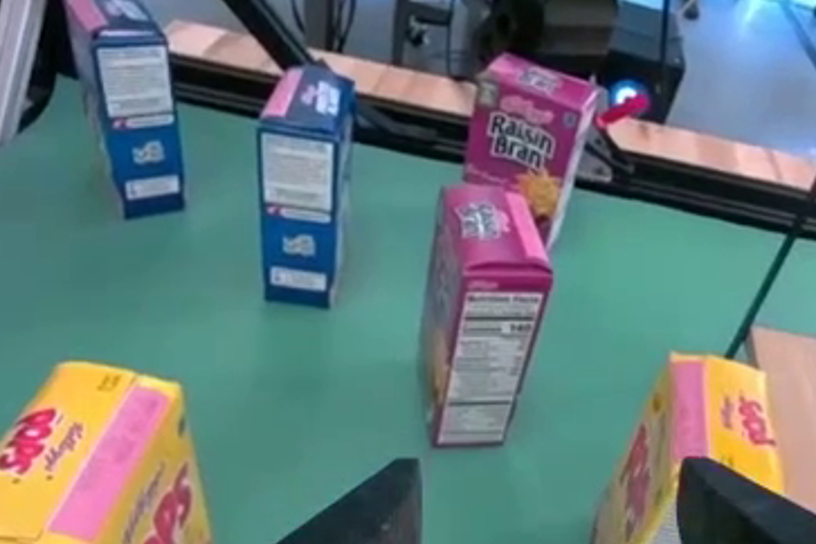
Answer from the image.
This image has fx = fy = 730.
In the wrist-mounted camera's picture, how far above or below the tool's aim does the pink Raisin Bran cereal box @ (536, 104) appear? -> 0.053 meters up
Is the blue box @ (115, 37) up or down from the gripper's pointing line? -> up
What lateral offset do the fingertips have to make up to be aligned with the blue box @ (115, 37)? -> 0.236 meters to the left
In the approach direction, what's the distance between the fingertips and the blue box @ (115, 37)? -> 0.367 meters
